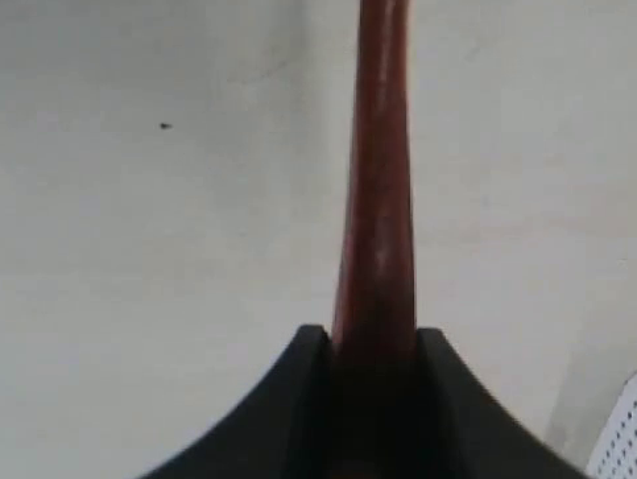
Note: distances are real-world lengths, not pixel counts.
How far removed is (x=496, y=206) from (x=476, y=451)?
12.3 cm

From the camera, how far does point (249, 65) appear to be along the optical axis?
151mm

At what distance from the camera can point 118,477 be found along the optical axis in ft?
0.983

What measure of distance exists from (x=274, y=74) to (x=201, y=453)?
9.8 centimetres

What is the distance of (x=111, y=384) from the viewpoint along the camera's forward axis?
0.244 m

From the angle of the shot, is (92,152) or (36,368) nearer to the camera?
(92,152)

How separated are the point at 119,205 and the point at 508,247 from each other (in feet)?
0.384

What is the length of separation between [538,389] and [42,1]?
0.749ft

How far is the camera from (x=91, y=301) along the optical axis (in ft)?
0.685

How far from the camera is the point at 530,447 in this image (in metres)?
0.080

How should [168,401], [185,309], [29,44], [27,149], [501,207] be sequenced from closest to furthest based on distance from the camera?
[29,44] < [27,149] < [501,207] < [185,309] < [168,401]

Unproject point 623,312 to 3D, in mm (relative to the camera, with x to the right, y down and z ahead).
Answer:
(110, 26, 233)

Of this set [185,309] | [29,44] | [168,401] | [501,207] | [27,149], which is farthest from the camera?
[168,401]

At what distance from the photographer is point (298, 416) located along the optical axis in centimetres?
8.7

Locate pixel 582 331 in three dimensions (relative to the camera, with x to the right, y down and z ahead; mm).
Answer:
(98, 34, 240)

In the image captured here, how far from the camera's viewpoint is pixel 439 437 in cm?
8.3

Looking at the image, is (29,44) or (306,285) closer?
(29,44)

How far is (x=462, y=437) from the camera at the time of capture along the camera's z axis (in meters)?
0.080

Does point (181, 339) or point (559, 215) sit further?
point (181, 339)

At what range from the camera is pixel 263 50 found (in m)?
0.148

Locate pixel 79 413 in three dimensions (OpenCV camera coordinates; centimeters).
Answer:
(-9.0, 6.6, 25.8)

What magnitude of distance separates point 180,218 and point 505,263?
0.103 metres

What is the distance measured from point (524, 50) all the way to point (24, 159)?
125 mm
